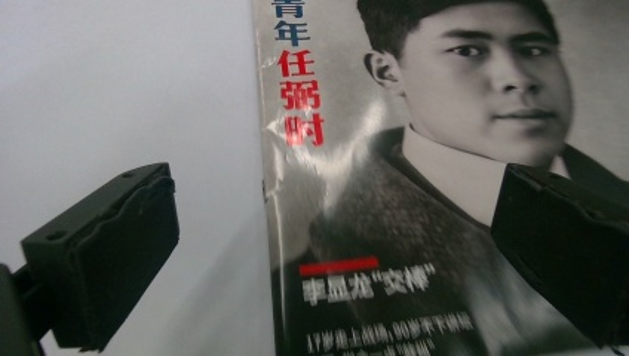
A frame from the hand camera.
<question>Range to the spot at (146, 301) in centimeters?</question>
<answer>about 12.0 centimeters</answer>
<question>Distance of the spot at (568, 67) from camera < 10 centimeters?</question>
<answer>no</answer>
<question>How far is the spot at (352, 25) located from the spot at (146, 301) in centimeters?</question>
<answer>about 16.5 centimeters</answer>
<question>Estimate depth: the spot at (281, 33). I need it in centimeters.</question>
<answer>about 17.3 centimeters</answer>
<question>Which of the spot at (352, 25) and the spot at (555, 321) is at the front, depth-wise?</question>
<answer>the spot at (555, 321)</answer>
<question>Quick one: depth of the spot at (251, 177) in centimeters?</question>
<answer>about 14.0 centimeters</answer>
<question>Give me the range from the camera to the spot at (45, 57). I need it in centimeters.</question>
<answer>about 16.7 centimeters</answer>
